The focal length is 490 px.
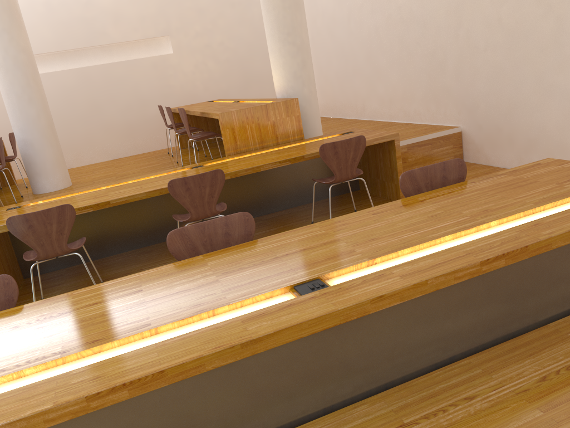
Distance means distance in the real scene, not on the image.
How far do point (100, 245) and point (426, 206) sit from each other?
9.73 feet

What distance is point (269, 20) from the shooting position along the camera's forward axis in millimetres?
4830

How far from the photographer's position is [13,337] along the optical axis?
1.55m

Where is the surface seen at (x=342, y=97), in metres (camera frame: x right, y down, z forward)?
(0.88, -1.78, 7.56)

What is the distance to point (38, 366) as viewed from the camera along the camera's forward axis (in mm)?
1356

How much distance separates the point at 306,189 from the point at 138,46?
4401mm

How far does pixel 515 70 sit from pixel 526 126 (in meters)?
0.50

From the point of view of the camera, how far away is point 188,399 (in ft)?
4.22

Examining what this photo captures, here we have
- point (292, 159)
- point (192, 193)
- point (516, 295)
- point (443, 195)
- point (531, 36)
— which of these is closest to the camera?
point (516, 295)

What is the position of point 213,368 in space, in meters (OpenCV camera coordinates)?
(-0.19, 0.40, 1.28)

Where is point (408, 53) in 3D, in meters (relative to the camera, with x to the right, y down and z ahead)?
(1.44, -1.87, 5.75)

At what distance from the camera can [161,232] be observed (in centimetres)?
429

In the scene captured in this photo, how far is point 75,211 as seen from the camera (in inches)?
121

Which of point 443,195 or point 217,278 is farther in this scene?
point 443,195

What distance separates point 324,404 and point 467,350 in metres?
0.51

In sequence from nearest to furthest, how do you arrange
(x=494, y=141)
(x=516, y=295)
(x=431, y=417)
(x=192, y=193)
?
(x=431, y=417), (x=516, y=295), (x=192, y=193), (x=494, y=141)

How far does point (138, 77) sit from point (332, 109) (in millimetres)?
3040

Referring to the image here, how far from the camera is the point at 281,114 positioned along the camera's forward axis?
4.50 meters

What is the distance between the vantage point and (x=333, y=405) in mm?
1454

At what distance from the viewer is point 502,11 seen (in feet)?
14.2

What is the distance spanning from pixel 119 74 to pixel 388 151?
4.81 m

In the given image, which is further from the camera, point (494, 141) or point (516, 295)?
point (494, 141)

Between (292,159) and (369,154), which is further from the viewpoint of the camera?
(369,154)
